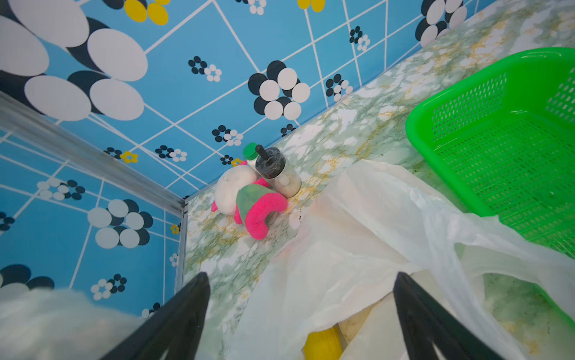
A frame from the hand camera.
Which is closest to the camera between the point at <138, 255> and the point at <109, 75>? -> The point at <109, 75>.
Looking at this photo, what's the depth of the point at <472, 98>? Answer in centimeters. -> Approximately 36.2cm.
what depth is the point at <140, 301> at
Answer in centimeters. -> Approximately 45.5cm.
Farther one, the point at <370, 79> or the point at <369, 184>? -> The point at <370, 79>.
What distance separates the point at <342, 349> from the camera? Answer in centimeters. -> Approximately 29.3cm.
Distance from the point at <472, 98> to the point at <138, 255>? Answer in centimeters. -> Approximately 79.1cm.
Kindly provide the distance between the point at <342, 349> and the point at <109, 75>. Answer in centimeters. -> Approximately 63.9cm.
